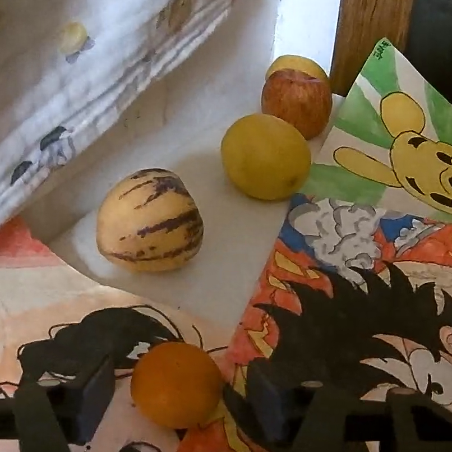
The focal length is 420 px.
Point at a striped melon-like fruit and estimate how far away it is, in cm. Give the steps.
Pixel: (150, 228)
Edge pixels: (96, 220), (202, 220)
Apparent size = 202 − 96 = 106 px
Real size ≈ 5.2 cm
Depth = focal length × real size / apparent size = 420 × 5.2 / 106 = 20.6 cm
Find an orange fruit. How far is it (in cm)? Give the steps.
Pixel: (177, 384)
Edge pixels: (136, 364), (218, 406)
Apparent size = √((218 − 136)² + (406 − 364)²) = 92 px
Real size ≈ 3.5 cm
Depth = focal length × real size / apparent size = 420 × 3.5 / 92 = 16.0 cm
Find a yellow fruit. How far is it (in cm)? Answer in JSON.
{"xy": [265, 157], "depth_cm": 24.6}
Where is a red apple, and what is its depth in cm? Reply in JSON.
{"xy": [296, 102], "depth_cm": 32.1}
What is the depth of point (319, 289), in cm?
21.3
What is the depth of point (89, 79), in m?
0.176
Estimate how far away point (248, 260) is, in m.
0.229
